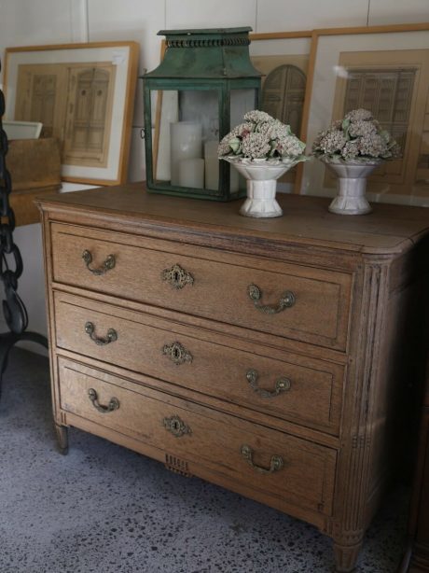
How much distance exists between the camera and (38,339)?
2730mm

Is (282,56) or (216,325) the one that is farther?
(282,56)

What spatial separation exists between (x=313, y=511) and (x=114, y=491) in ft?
2.40

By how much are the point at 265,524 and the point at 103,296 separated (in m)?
0.85

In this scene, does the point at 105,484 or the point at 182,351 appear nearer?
the point at 182,351

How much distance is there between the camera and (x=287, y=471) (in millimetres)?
1679

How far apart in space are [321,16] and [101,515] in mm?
1707

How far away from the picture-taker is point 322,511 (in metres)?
1.65

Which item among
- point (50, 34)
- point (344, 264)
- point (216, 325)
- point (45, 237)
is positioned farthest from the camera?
point (50, 34)

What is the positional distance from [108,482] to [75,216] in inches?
35.6

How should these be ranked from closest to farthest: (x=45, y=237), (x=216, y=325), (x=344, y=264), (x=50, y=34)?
(x=344, y=264) → (x=216, y=325) → (x=45, y=237) → (x=50, y=34)

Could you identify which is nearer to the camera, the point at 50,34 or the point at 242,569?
the point at 242,569

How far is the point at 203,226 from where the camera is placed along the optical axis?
1.61 metres

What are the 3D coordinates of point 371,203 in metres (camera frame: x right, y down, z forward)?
(0.47, -0.25, 1.90)

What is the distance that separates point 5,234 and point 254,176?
1.26 meters

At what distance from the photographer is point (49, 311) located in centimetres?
211

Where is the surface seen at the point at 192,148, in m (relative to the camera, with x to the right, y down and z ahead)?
(-0.07, -0.43, 1.97)

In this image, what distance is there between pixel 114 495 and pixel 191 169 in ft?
3.56

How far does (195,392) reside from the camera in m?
1.80

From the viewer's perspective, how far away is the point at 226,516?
76.7 inches

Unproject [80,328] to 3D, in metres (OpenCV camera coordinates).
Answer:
(-0.43, 0.14, 2.04)

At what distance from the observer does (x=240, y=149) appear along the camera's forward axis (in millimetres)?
1636

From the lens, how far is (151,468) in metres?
2.20
